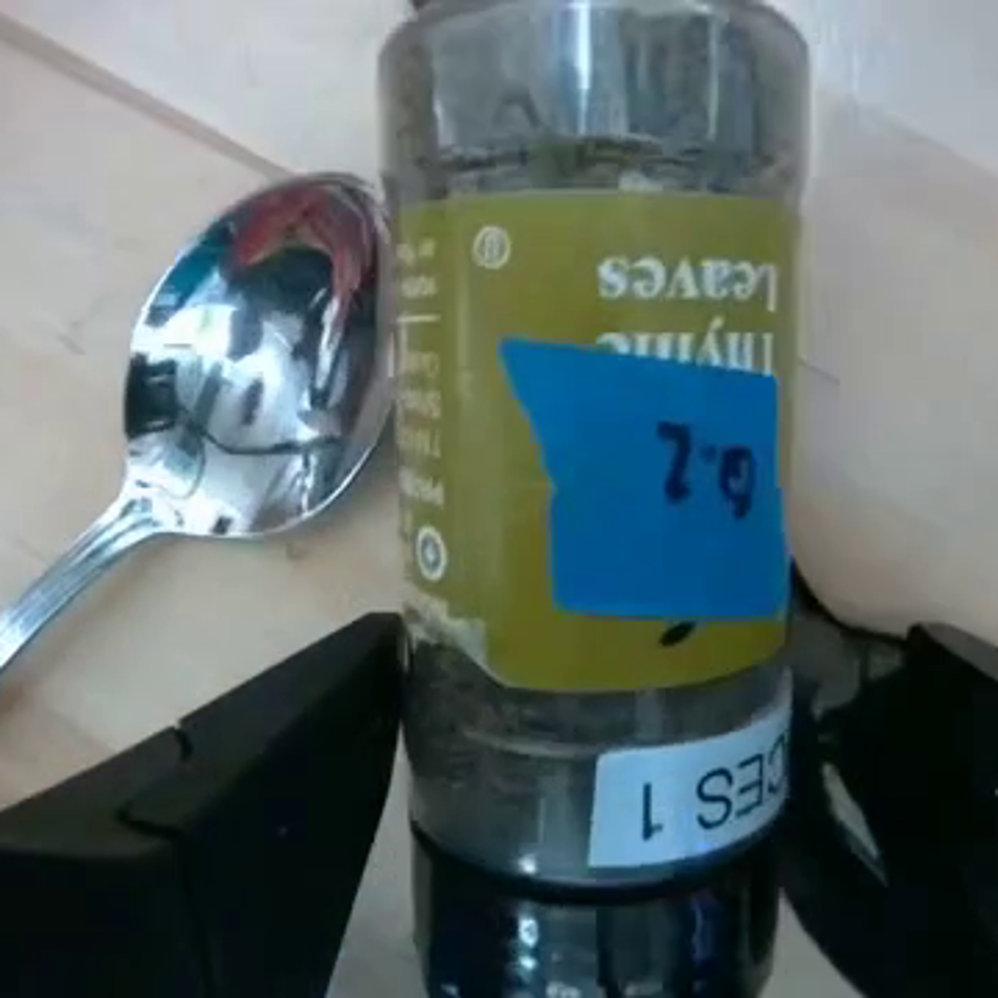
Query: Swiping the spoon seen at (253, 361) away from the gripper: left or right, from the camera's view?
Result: left
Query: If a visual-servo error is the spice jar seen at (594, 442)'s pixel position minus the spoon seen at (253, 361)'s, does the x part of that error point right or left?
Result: right
